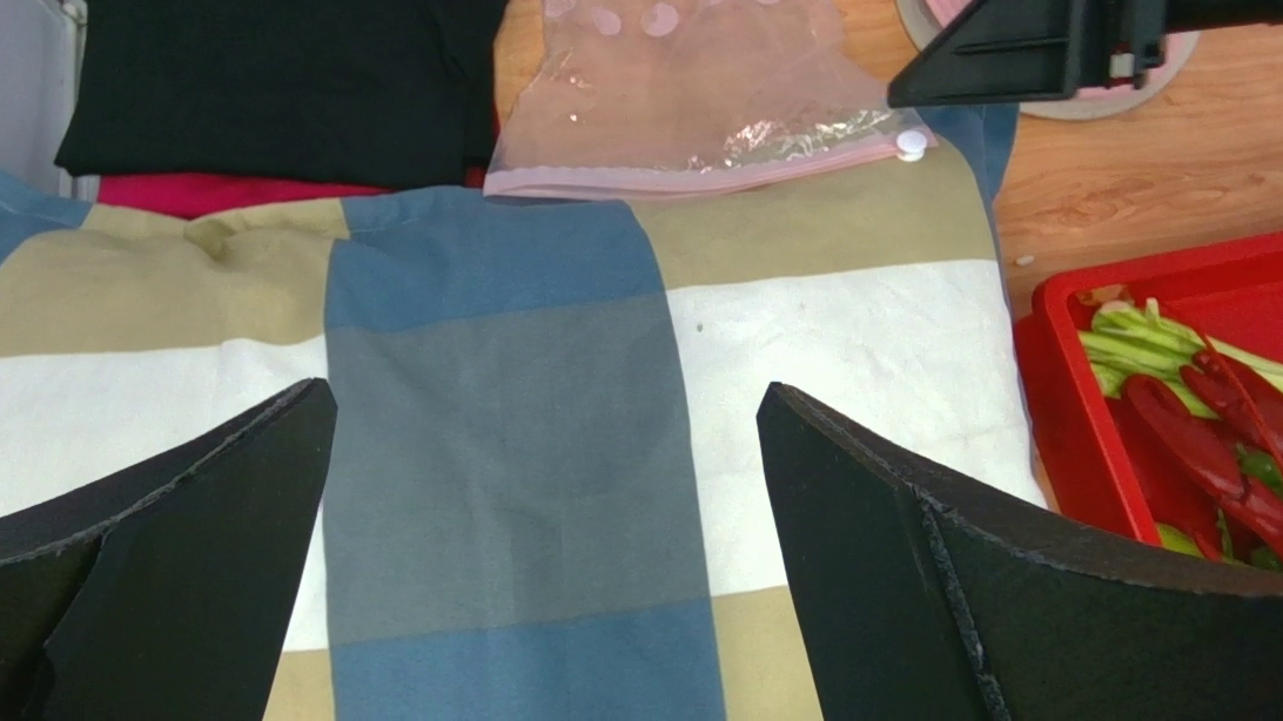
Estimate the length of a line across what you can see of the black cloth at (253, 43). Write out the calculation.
True size ≈ 28.7 cm
Opposite edges: (87, 37), (492, 53)
Size in pixels = √((492 − 87)² + (53 − 37)²) = 405 px
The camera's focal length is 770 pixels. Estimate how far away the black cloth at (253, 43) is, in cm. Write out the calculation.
Depth = focal length × true size ÷ size in pixels = 770 × 28.7 ÷ 405 = 54.6 cm
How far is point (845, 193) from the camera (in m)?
0.409
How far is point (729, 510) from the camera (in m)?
0.333
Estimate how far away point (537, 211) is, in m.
0.410
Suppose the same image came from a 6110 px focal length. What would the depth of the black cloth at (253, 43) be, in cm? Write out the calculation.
Depth = focal length × true size ÷ size in pixels = 6110 × 28.7 ÷ 405 = 433.0 cm
